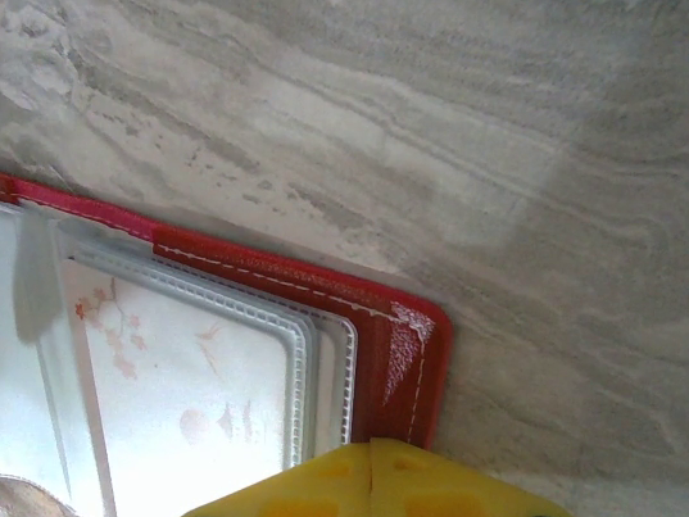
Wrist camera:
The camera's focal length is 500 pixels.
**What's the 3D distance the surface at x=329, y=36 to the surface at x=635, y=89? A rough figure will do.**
The distance is about 0.04 metres.

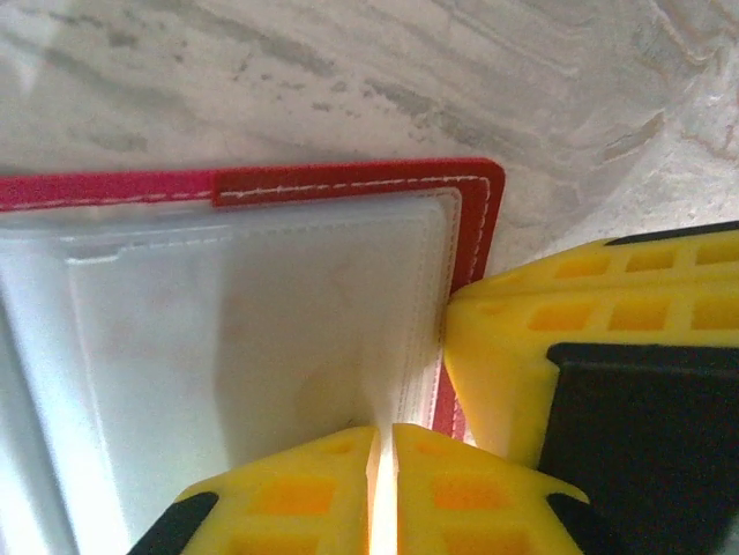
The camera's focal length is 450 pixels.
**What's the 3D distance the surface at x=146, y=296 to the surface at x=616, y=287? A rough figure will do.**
The distance is about 0.07 metres.

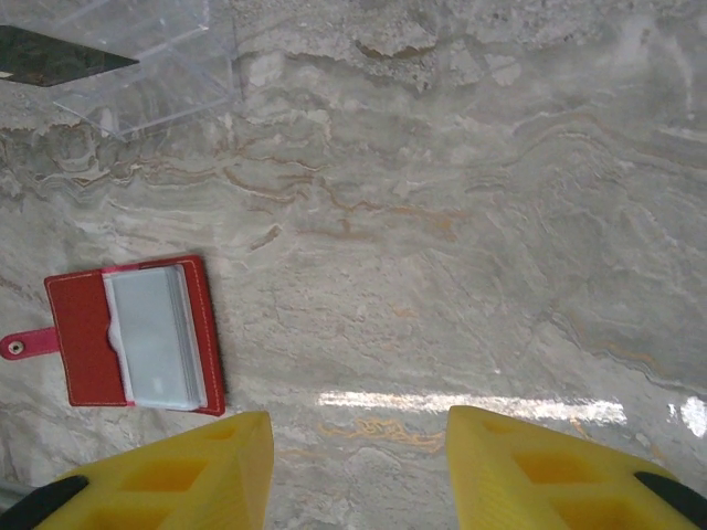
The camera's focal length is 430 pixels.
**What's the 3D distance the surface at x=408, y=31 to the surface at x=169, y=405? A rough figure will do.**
The distance is about 0.27 metres.

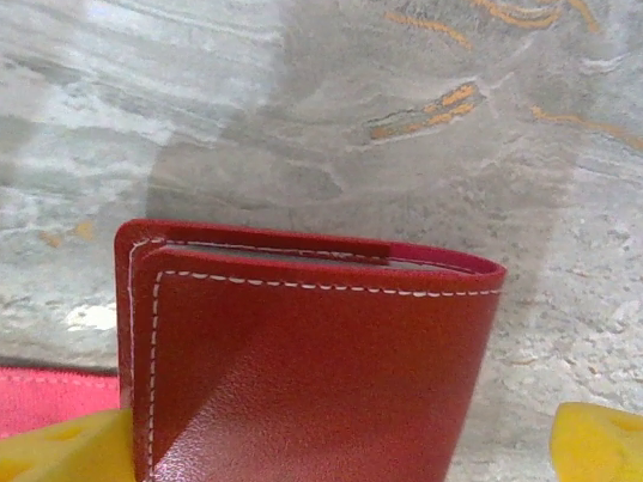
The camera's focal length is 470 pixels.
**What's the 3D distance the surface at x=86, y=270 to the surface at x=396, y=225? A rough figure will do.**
The distance is about 0.07 metres.

